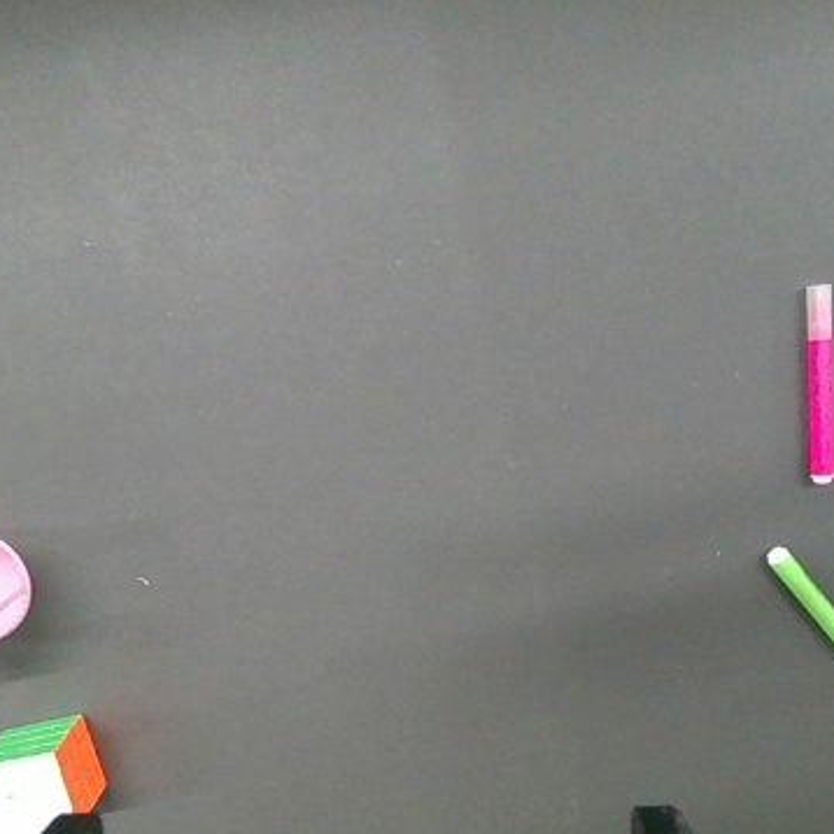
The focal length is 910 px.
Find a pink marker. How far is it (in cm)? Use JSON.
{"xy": [818, 297], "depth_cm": 58.5}
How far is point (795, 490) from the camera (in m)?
0.619
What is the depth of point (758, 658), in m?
0.648
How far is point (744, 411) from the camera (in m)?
0.606
